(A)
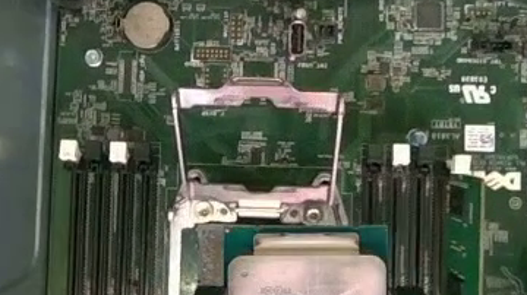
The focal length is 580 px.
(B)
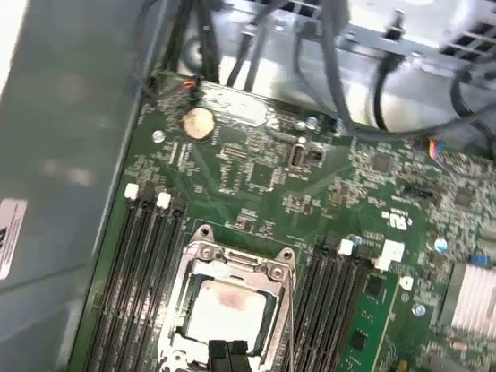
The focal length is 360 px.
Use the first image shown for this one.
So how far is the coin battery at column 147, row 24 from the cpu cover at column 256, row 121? 6.3 centimetres.
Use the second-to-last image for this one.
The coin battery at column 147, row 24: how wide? 2.2 centimetres.
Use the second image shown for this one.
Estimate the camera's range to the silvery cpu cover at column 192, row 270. 22.5 centimetres.
